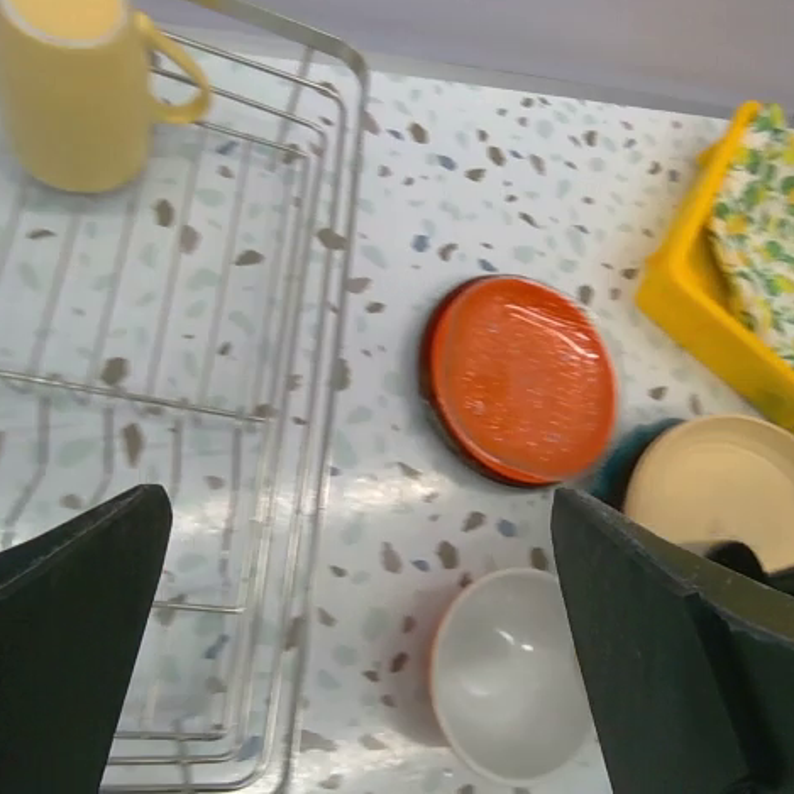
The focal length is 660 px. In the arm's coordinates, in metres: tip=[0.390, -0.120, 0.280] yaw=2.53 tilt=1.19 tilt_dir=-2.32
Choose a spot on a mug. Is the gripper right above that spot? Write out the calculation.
Mug: at (70, 41)
Where the gripper would land: (230, 573)
Gap right in the picture ≈ -0.105 m
Gap up in the picture ≈ 0.226 m
Picture right, in the arm's axes = (cos(yaw), sin(yaw)) = (cos(2.53), sin(2.53)) = (-0.819, 0.574)
Picture up, in the arm's axes = (-sin(yaw), cos(yaw)) = (-0.574, -0.819)
Move = gap right · picture right + gap up · picture up = -0.105 · (-0.819, 0.574) + 0.226 · (-0.574, -0.819) = (-0.044, -0.245) m
Target = tip + move = (0.390, -0.120) + (-0.044, -0.245) = (0.346, -0.365) m
Length of the move = √((-0.044)² + (-0.245)²) = 0.249 m
Lined up (within 0.02 m)? 0.249 ≥ 0.02, so no
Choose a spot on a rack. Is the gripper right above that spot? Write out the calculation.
Rack: at (55, 349)
Where the gripper would land: (230, 573)
Gap right in the picture ≈ -0.111 m
Gap up in the picture ≈ 0.124 m
Picture right, in the arm's axes = (cos(yaw), sin(yaw)) = (cos(2.53), sin(2.53)) = (-0.819, 0.574)
Picture up, in the arm's axes = (-sin(yaw), cos(yaw)) = (-0.574, -0.819)
Move = gap right · picture right + gap up · picture up = -0.111 · (-0.819, 0.574) + 0.124 · (-0.574, -0.819) = (0.020, -0.165) m
Target = tip + move = (0.390, -0.120) + (0.020, -0.165) = (0.410, -0.285) m
Length of the move = √(0.020² + (-0.165)²) = 0.166 m
Lined up (within 0.02 m)? 0.166 ≥ 0.02, so no
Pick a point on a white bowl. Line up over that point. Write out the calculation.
White bowl: at (507, 684)
Where the gripper would land: (230, 573)
Gap right in the picture ≈ 0.181 m
Gap up in the picture ≈ -0.066 m
Picture right, in the arm's axes = (cos(yaw), sin(yaw)) = (cos(2.53), sin(2.53)) = (-0.819, 0.574)
Picture up, in the arm's axes = (-sin(yaw), cos(yaw)) = (-0.574, -0.819)
Move = gap right · picture right + gap up · picture up = 0.181 · (-0.819, 0.574) + (-0.066) · (-0.574, -0.819) = (-0.110, 0.158) m
Target = tip + move = (0.390, -0.120) + (-0.110, 0.158) = (0.280, 0.038) m
Length of the move = √((-0.110)² + 0.158²) = 0.193 m
Lined up before the move (within 0.02 m)? 0.193 ≥ 0.02, so no
